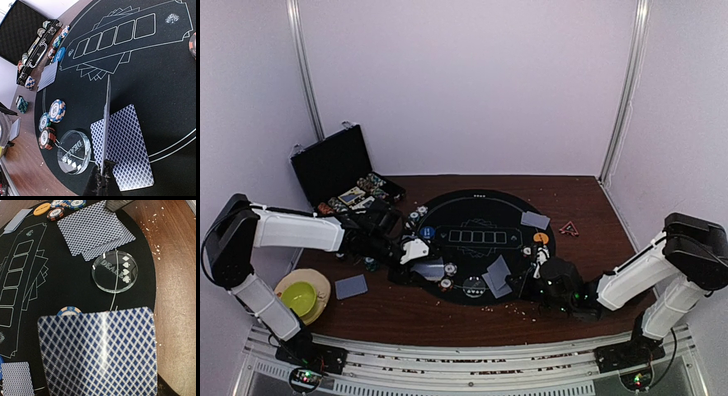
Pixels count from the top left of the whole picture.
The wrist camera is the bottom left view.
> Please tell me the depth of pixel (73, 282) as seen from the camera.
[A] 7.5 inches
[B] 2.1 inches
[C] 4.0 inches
[A]
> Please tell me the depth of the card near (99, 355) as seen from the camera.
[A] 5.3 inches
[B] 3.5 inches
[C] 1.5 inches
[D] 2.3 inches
[D]
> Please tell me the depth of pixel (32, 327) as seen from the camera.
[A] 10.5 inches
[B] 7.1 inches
[B]
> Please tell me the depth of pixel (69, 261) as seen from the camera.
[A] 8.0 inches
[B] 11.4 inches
[A]
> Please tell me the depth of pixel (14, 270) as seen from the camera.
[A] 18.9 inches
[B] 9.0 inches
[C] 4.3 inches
[B]
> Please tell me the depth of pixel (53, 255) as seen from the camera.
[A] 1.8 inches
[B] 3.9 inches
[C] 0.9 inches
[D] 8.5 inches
[D]
